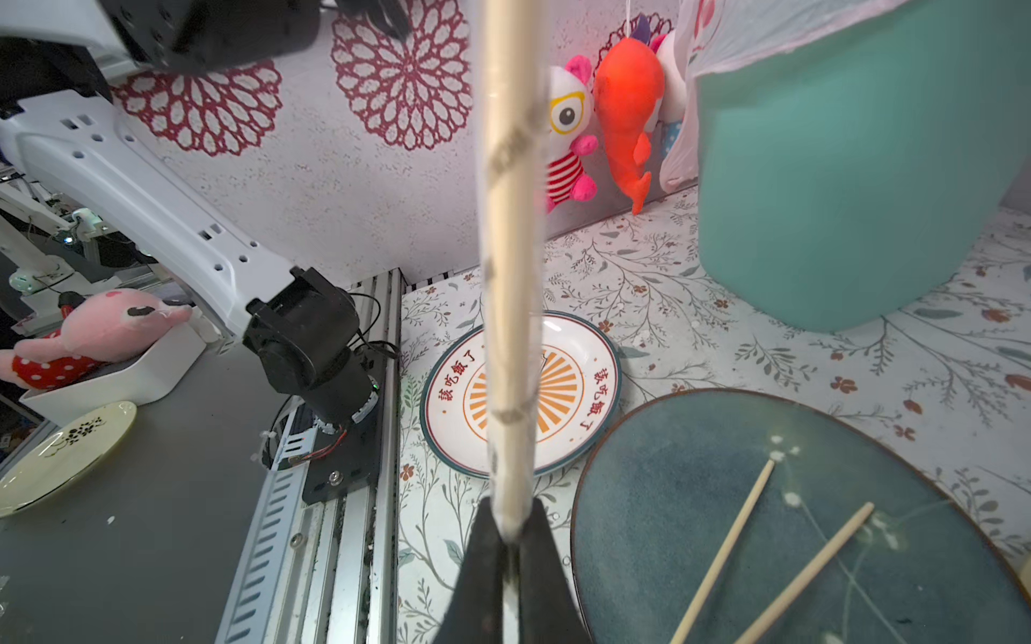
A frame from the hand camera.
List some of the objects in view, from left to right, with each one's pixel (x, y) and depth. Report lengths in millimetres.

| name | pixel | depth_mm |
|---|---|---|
| white plastic tray | [148, 379] | 515 |
| pink plush toy | [571, 110] | 496 |
| white plate | [581, 378] | 358 |
| orange plush toy | [629, 89] | 514 |
| dark teal plate | [659, 495] | 256 |
| mint green bin | [847, 175] | 251 |

